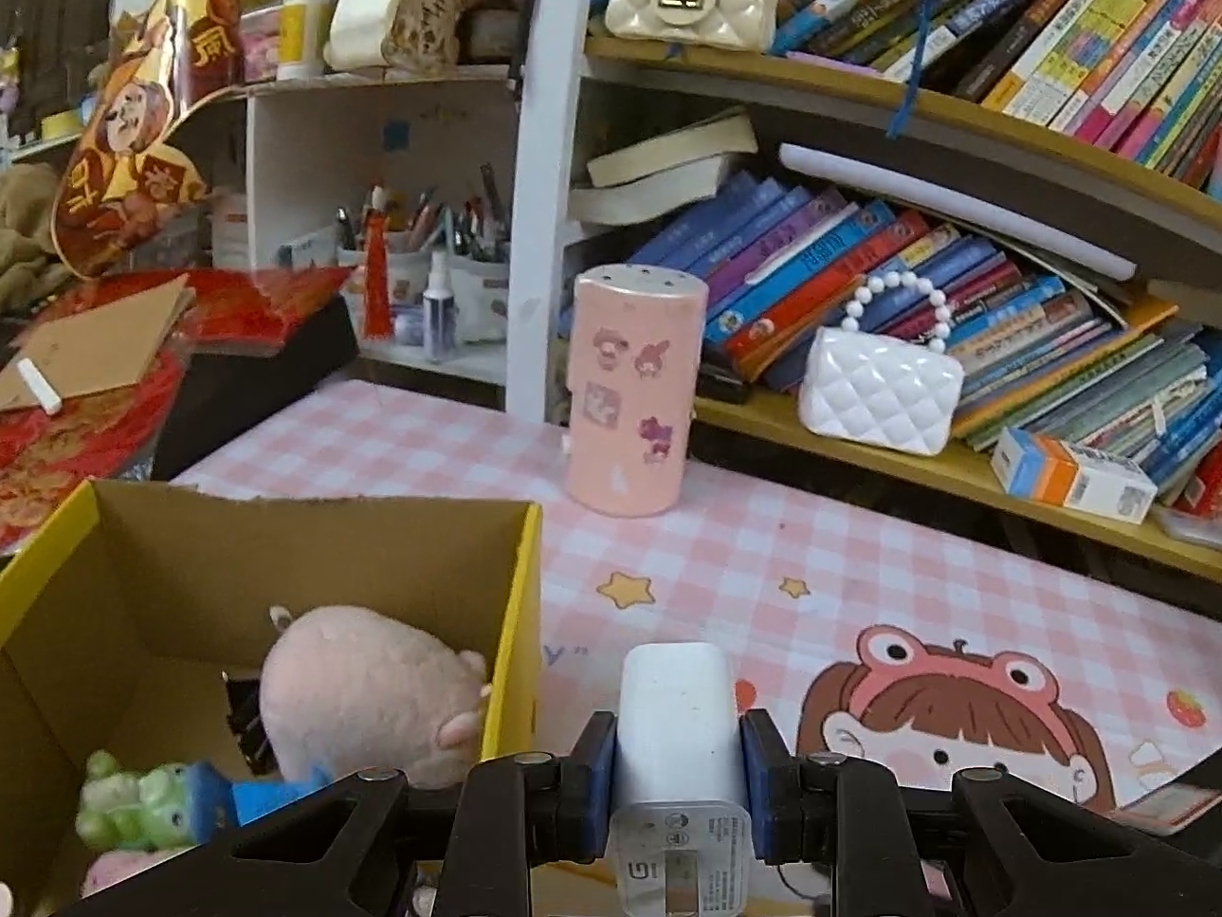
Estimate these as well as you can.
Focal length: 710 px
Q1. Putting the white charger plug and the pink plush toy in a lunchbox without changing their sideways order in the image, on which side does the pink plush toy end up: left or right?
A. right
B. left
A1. B. left

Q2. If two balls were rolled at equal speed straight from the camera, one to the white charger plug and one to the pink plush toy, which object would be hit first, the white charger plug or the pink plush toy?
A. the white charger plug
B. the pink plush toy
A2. A. the white charger plug

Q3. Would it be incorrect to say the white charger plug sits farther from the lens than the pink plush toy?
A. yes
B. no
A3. A. yes

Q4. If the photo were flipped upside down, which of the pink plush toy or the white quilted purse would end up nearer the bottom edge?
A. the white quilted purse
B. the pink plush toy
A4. A. the white quilted purse

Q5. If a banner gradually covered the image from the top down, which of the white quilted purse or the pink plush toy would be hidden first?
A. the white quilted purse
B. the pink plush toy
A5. A. the white quilted purse

